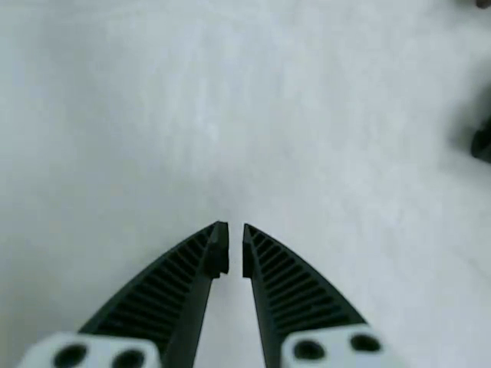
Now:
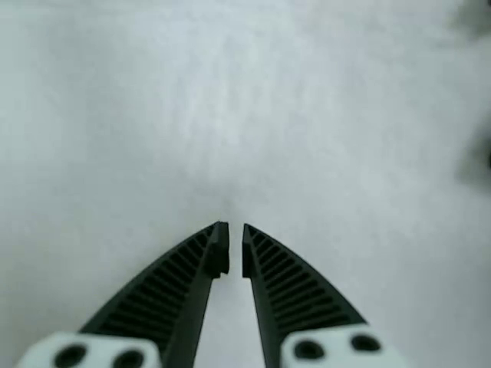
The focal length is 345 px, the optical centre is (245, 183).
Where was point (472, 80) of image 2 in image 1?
[456, 68]
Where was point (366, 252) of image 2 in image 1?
[356, 246]
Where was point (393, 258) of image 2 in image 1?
[384, 251]
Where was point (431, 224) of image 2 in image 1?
[420, 215]
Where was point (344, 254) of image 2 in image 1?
[334, 250]
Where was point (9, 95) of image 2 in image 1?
out of view
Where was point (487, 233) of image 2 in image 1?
[476, 222]
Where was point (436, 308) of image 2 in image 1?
[428, 299]
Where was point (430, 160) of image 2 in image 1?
[416, 151]
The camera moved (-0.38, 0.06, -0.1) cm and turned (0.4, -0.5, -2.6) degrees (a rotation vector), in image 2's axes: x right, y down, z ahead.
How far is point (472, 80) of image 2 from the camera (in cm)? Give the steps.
In image 1: (456, 68)
Lens distortion: small
Without the rotation = (456, 68) rotated by (-0.4, 0.5, 2.6) degrees = (465, 80)
Parallax in x = 465 - 472 = -7 px, too small to triangulate
Estimated depth ≈ 12.8 cm
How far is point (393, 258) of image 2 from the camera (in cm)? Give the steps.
In image 1: (384, 251)
Lens distortion: small
Without the rotation = (384, 251) rotated by (-0.4, 0.5, 2.6) degrees = (384, 260)
Parallax in x = 384 - 393 = -9 px, too small to triangulate
Estimated depth ≈ 13.1 cm
